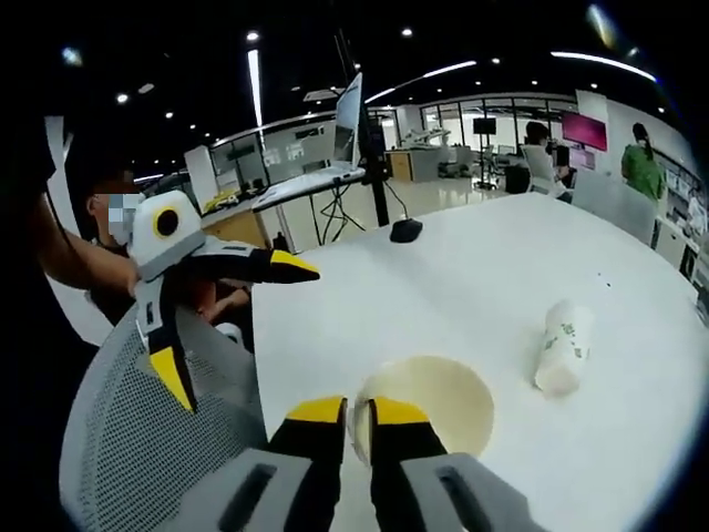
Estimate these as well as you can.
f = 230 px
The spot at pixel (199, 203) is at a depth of 530.3 centimeters.
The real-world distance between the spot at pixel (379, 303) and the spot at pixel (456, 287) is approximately 12.6 centimeters.
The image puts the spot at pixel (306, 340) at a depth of 30.3 centimeters.
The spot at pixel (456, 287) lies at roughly 34.3 centimeters from the camera.
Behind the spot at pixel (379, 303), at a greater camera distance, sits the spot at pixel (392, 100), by 451.0 centimeters.
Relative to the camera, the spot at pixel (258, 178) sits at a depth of 551.6 centimeters.
